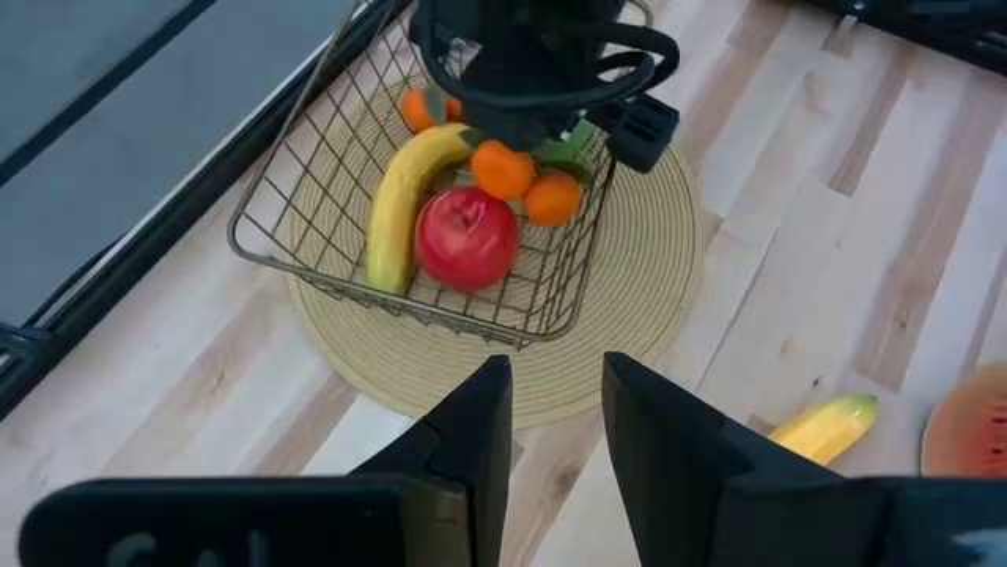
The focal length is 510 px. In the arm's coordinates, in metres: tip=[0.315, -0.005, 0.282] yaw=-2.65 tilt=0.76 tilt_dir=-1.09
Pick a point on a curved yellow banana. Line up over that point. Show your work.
Curved yellow banana: pixel (397, 205)
Where the gripper would land: (518, 474)
Error right in the picture ≈ -0.099 m
Error up in the picture ≈ 0.203 m
Picture right, in the arm's axes = (cos(yaw), sin(yaw)) = (cos(-2.65), sin(-2.65)) = (-0.882, -0.472)
Picture up, in the arm's axes = (-sin(yaw), cos(yaw)) = (0.472, -0.882)
Move = error right * picture right + error up * picture up = -0.099 * (-0.882, -0.472) + 0.203 * (0.472, -0.882) = (0.183, -0.132) m
New position = tip + move = (0.315, -0.005) + (0.183, -0.132) = (0.498, -0.137) m
Distance to move = sqrt(0.183^2 + (-0.132)^2) = 0.226 m
Already lined up (within 0.02 m)? 0.226 >= 0.02, so no
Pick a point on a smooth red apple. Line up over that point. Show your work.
Smooth red apple: pixel (468, 238)
Where the gripper would land: (518, 474)
Error right in the picture ≈ -0.039 m
Error up in the picture ≈ 0.157 m
Picture right, in the arm's axes = (cos(yaw), sin(yaw)) = (cos(-2.65), sin(-2.65)) = (-0.882, -0.472)
Picture up, in the arm's axes = (-sin(yaw), cos(yaw)) = (0.472, -0.882)
Move = error right * picture right + error up * picture up = -0.039 * (-0.882, -0.472) + 0.157 * (0.472, -0.882) = (0.109, -0.120) m
New position = tip + move = (0.315, -0.005) + (0.109, -0.120) = (0.424, -0.125) m
Distance to move = sqrt(0.109^2 + (-0.120)^2) = 0.162 m
Already lined up (within 0.02 m)? 0.162 >= 0.02, so no
